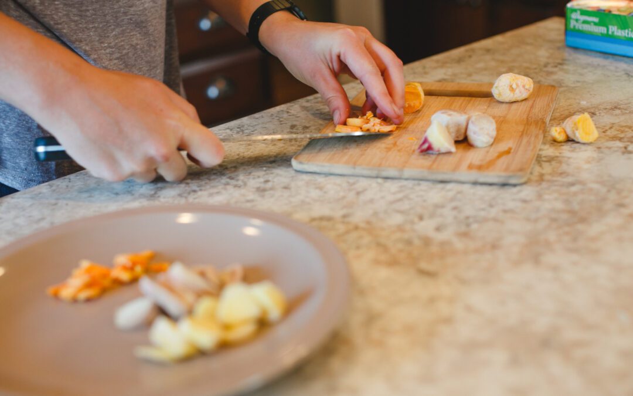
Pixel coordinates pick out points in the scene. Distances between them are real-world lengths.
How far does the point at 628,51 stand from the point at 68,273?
1157mm

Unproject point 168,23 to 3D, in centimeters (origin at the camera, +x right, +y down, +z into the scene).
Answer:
(-33, -39, 142)

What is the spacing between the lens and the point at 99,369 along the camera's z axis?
0.56 m

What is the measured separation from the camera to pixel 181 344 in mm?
535

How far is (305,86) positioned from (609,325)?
118 inches

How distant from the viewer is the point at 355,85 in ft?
4.41

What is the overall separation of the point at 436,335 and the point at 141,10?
35.9 inches

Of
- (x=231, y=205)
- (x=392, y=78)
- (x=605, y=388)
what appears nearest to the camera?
(x=605, y=388)

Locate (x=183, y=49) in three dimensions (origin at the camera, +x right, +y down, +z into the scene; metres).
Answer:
(-0.56, -0.62, 2.68)

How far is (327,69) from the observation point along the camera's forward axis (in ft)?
3.59

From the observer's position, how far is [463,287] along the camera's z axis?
63 centimetres

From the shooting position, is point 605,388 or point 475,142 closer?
point 605,388

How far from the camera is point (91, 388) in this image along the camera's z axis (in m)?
0.53

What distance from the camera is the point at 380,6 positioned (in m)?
3.52

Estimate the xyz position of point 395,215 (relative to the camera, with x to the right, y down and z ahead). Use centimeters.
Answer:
(10, 2, 79)

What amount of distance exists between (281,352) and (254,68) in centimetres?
257

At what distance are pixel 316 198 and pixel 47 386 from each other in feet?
1.40

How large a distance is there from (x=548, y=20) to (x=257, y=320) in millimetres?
1453

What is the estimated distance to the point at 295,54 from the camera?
44.1 inches

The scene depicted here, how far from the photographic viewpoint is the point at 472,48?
150 centimetres

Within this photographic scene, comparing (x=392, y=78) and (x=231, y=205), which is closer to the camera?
(x=231, y=205)

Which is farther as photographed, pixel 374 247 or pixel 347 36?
pixel 347 36

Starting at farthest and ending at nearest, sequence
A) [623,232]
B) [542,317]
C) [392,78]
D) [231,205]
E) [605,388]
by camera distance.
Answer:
[392,78] > [231,205] > [623,232] > [542,317] > [605,388]
